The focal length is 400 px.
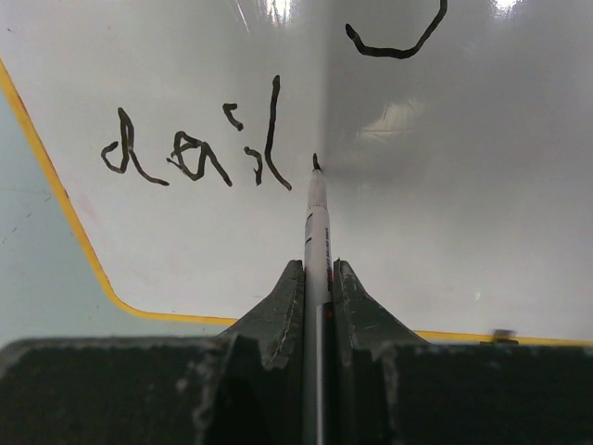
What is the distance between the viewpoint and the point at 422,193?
0.19m

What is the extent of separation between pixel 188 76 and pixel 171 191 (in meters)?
0.06

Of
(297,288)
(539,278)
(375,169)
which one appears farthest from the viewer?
(539,278)

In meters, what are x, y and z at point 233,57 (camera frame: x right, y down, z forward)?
(-0.025, -0.066, 0.162)

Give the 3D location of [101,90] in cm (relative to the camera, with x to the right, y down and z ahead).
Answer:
(-8.5, -5.7, 17.9)

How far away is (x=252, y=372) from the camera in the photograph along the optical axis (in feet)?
0.14

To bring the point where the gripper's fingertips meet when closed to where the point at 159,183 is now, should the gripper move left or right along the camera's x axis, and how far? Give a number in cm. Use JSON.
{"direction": "left", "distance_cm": 7.8}

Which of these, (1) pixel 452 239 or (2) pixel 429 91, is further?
(1) pixel 452 239

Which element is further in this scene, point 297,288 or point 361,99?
point 361,99

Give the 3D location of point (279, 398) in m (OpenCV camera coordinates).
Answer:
(-0.003, 0.027, 0.062)

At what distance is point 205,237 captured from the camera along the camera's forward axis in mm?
226

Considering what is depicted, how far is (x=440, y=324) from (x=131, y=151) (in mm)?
203

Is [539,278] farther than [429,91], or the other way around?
[539,278]

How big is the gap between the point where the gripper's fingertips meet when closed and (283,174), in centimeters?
6.2

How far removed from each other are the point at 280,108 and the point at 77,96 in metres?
0.09

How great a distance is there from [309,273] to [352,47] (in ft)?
0.29

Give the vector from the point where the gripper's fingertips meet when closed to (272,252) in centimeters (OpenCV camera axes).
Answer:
(-2.3, -0.1, 7.7)

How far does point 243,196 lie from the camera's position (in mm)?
204

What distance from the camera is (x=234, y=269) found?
23.8 cm

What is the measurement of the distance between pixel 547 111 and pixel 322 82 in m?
0.09

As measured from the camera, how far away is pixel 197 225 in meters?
0.22

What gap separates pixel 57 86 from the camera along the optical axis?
18.0 centimetres

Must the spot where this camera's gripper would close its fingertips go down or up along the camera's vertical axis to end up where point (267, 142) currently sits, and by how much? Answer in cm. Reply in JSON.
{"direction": "up", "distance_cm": 5.4}

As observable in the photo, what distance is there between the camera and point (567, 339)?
24.0 cm

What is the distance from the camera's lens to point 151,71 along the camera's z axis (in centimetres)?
17.0

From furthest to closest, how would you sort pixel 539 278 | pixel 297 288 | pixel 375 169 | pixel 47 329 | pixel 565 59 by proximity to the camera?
pixel 47 329 > pixel 539 278 > pixel 375 169 > pixel 565 59 > pixel 297 288

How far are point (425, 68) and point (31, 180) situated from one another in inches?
12.55
